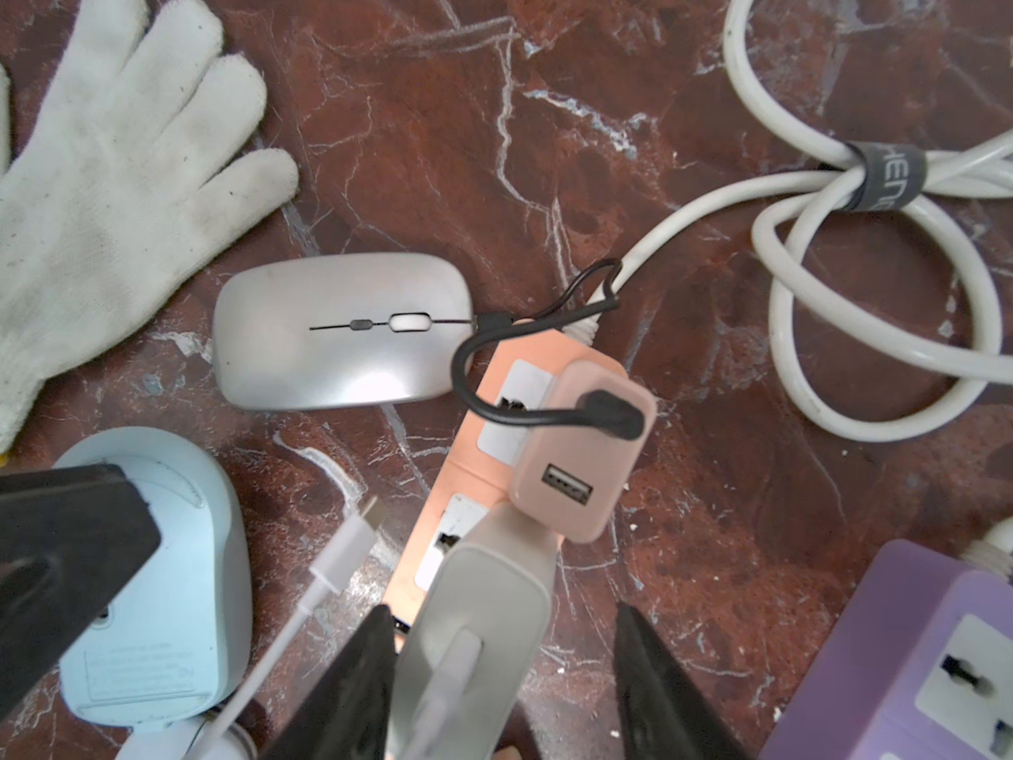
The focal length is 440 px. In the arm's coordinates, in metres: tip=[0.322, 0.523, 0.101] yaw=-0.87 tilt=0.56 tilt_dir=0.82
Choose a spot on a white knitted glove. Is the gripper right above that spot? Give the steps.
White knitted glove: pixel (62, 198)
Going straight down, the gripper lands at: (503, 623)
Gap right in the image: about -0.204 m
Gap up in the image: about 0.132 m
Image right, in the arm's axes = (cos(yaw), sin(yaw)) = (cos(-0.87), sin(-0.87)) = (0.645, -0.764)
Image up, in the arm's axes = (-sin(yaw), cos(yaw)) = (0.764, 0.645)
Move = gap right * image right + gap up * image up = -0.204 * (0.645, -0.764) + 0.132 * (0.764, 0.645) = (-0.031, 0.241) m
Target = tip + move = (0.322, 0.523) + (-0.031, 0.241) = (0.291, 0.764) m
Distance to move = sqrt((-0.031)^2 + 0.241^2) = 0.243 m
Lined up (within 0.02 m)? 0.243 >= 0.02, so no
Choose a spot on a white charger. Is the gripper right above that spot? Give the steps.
White charger: pixel (480, 589)
Going straight down, the gripper lands at: (503, 623)
Gap right in the image: about -0.004 m
Gap up in the image: about 0.008 m
Image right, in the arm's axes = (cos(yaw), sin(yaw)) = (cos(-0.87), sin(-0.87)) = (0.645, -0.764)
Image up, in the arm's axes = (-sin(yaw), cos(yaw)) = (0.764, 0.645)
Move = gap right * image right + gap up * image up = -0.004 * (0.645, -0.764) + 0.008 * (0.764, 0.645) = (0.004, 0.008) m
Target = tip + move = (0.322, 0.523) + (0.004, 0.008) = (0.326, 0.531) m
Distance to move = sqrt(0.004^2 + 0.008^2) = 0.009 m
Lined up (within 0.02 m)? 0.009 < 0.02, so yes
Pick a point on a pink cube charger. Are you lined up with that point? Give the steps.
Pink cube charger: pixel (587, 447)
Going straight down, the gripper lands at: (503, 623)
Gap right in the image: about 0.020 m
Gap up in the image: about 0.034 m
Image right, in the arm's axes = (cos(yaw), sin(yaw)) = (cos(-0.87), sin(-0.87)) = (0.645, -0.764)
Image up, in the arm's axes = (-sin(yaw), cos(yaw)) = (0.764, 0.645)
Move = gap right * image right + gap up * image up = 0.020 * (0.645, -0.764) + 0.034 * (0.764, 0.645) = (0.039, 0.007) m
Target = tip + move = (0.322, 0.523) + (0.039, 0.007) = (0.361, 0.530) m
Distance to move = sqrt(0.039^2 + 0.007^2) = 0.040 m
Lined up (within 0.02 m)? 0.040 >= 0.02, so no
